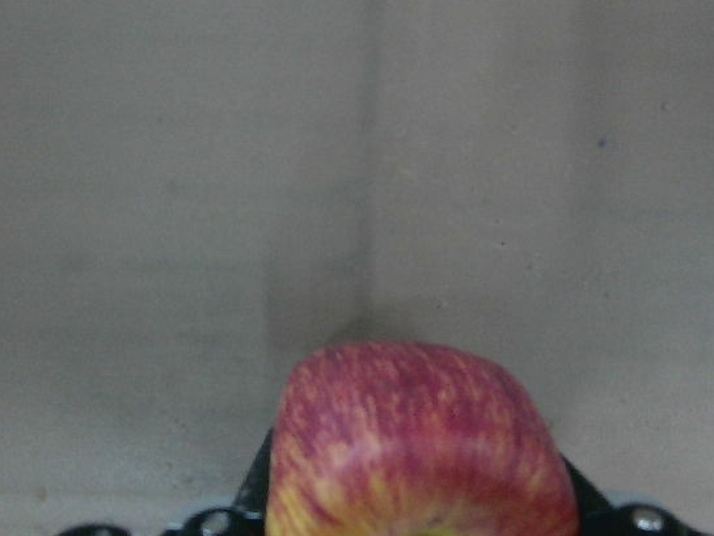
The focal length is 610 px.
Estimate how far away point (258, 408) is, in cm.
16.0
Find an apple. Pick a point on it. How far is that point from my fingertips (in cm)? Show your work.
Where the fingertips would meet: pixel (404, 460), depth ≈ 16.0 cm
Apple: pixel (412, 446), depth ≈ 10.5 cm
Forward = object depth - fingertip depth = 10.5 - 16.0 = -5.5 cm
Right of the fingertips ≈ -0.2 cm
Down from the fingertips ≈ -2.3 cm
Total distance = √(forward² + right² + down²) = √((-5.5)² + (-0.2)² + (-2.3)²) = 6.0 cm
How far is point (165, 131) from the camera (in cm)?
15.4
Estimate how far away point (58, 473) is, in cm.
16.0
